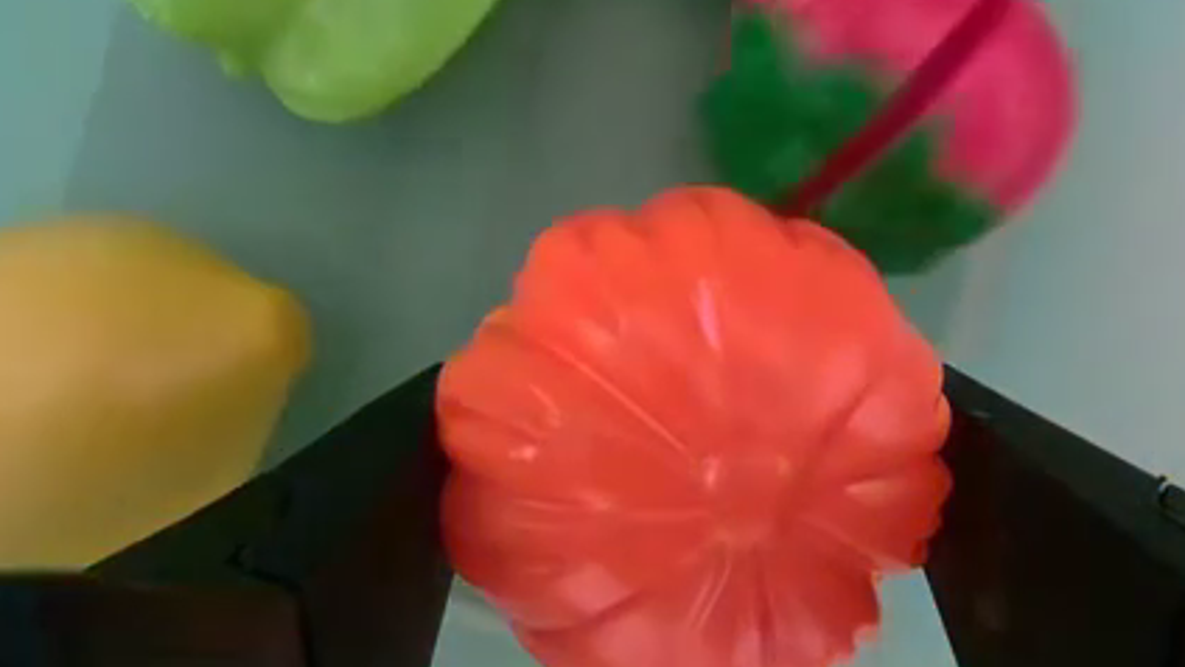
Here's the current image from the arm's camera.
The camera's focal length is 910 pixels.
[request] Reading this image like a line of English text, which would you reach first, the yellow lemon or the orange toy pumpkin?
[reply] The yellow lemon.
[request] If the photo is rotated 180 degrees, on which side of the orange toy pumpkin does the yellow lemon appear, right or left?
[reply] Right.
